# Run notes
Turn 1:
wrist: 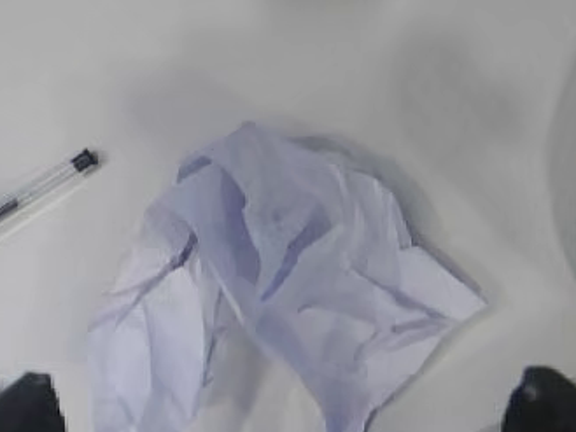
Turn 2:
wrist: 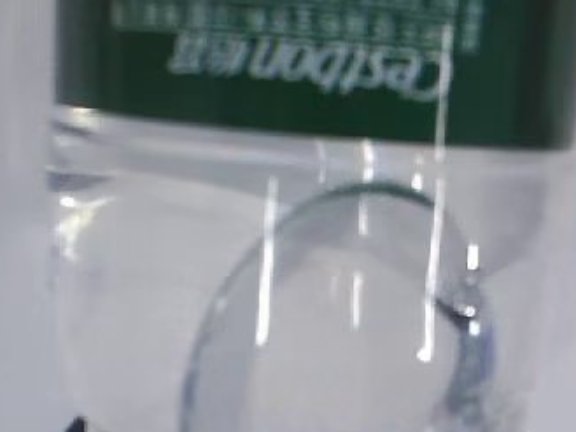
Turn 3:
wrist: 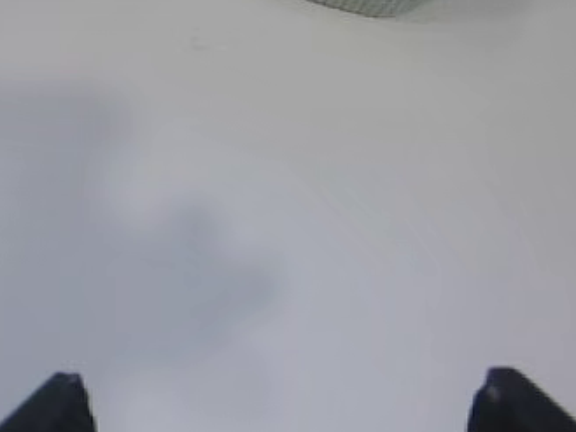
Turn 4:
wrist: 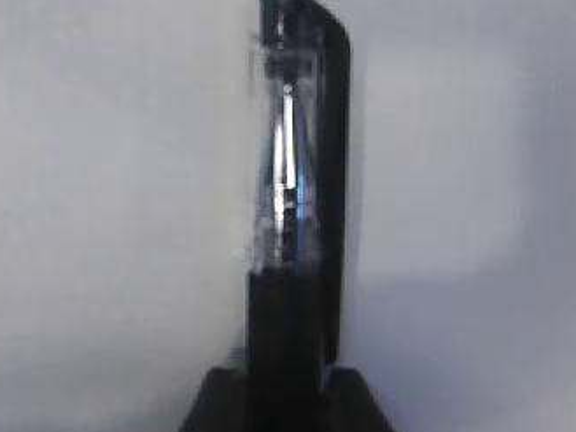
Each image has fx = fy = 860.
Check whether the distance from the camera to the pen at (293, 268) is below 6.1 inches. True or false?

true

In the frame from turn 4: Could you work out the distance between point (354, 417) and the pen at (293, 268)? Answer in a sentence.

The vector from point (354, 417) to the pen at (293, 268) has a length of 0.8 inches.

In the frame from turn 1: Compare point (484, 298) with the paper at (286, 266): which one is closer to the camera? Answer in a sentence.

Comparing how far point (484, 298) and the paper at (286, 266) are from the camera, the nearer is the paper at (286, 266).

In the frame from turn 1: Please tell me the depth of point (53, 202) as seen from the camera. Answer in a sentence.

Relative to the camera, point (53, 202) sits at a depth of 14.6 inches.

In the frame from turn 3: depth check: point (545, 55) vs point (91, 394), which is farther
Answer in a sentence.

Comparing how far point (545, 55) and point (91, 394) are from the camera, the farther is point (545, 55).

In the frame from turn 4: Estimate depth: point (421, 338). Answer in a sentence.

Point (421, 338) has a depth from the camera of 4.9 inches.

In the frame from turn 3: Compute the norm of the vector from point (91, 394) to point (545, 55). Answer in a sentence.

Measured in 3D, the distance from point (91, 394) to point (545, 55) is 12.3 inches.

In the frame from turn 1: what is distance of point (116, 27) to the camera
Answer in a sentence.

Point (116, 27) is at a depth of 15.3 inches.

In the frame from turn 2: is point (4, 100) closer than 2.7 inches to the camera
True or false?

false

